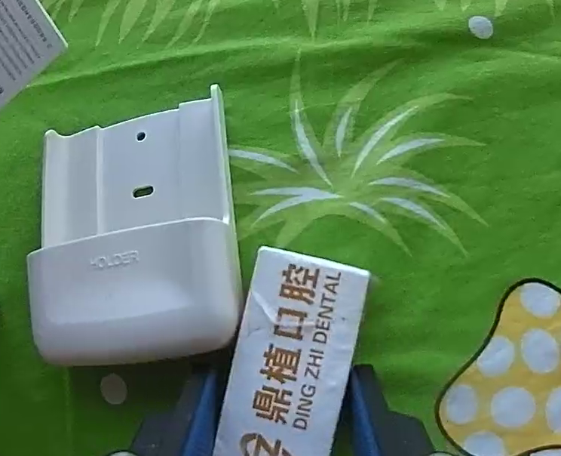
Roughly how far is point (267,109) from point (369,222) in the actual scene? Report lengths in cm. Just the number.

5.1

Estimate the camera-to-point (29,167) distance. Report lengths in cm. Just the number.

16.1

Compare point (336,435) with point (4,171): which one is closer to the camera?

point (336,435)

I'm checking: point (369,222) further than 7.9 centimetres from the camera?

yep

